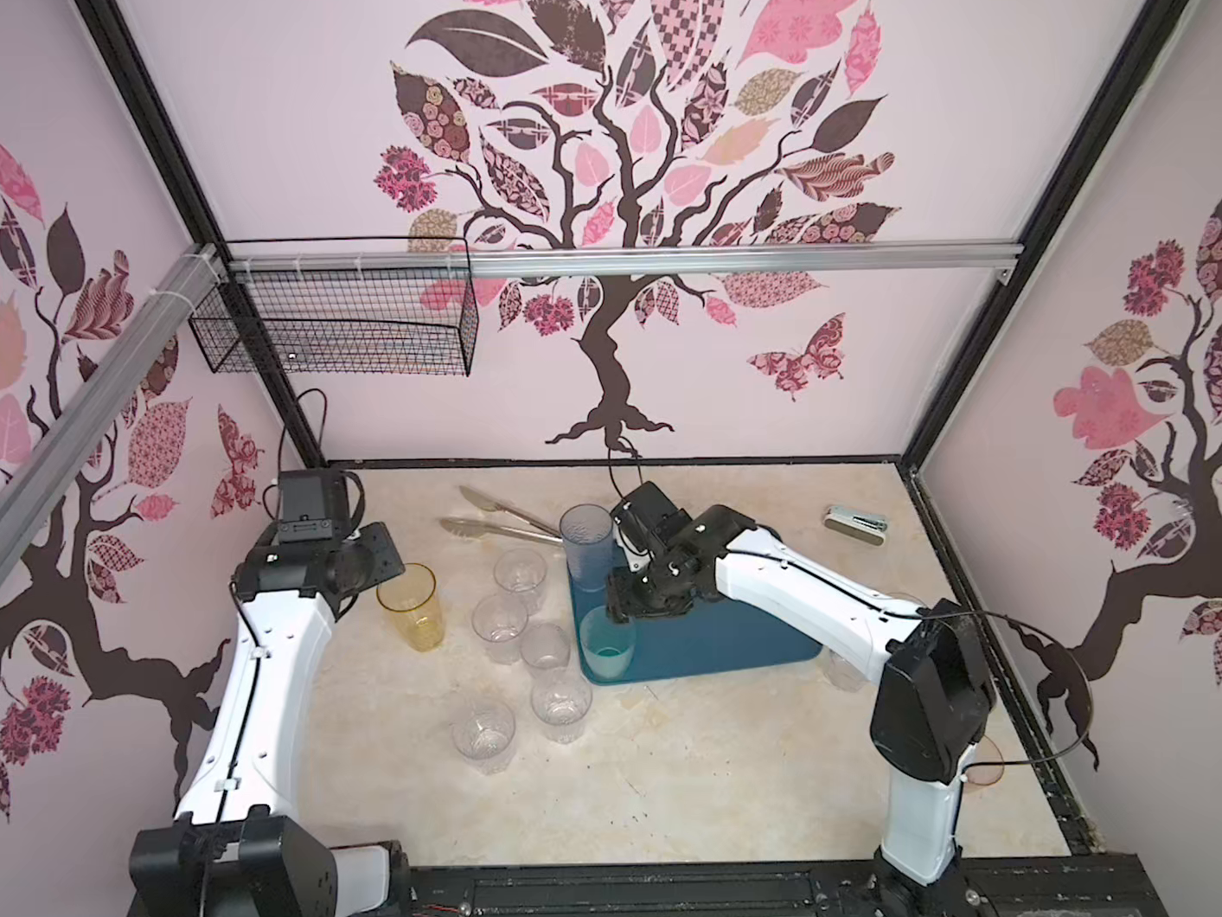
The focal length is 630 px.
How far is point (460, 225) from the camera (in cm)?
91.4
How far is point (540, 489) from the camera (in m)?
1.204
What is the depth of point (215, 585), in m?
0.522
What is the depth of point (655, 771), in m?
0.869
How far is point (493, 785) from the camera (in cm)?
85.3
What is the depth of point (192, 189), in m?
0.833
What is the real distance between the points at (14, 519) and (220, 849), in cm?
38.8
